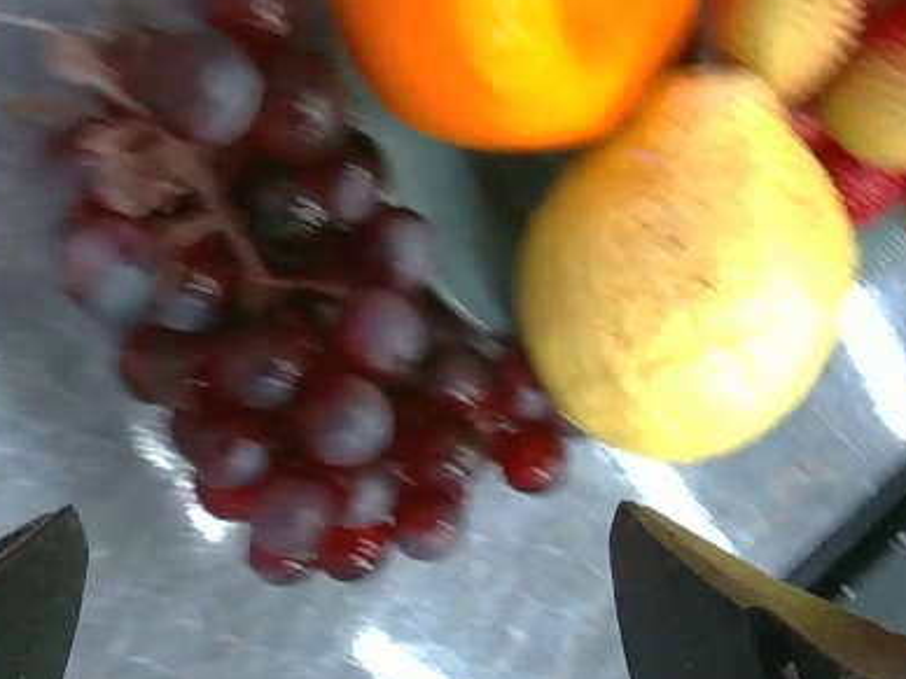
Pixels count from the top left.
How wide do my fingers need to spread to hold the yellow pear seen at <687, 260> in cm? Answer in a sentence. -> A grasp on the yellow pear seen at <687, 260> requires a jaw opening of about 7.5 cm.
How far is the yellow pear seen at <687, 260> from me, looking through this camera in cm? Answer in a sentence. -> From the lens, the yellow pear seen at <687, 260> is about 19.2 cm away.
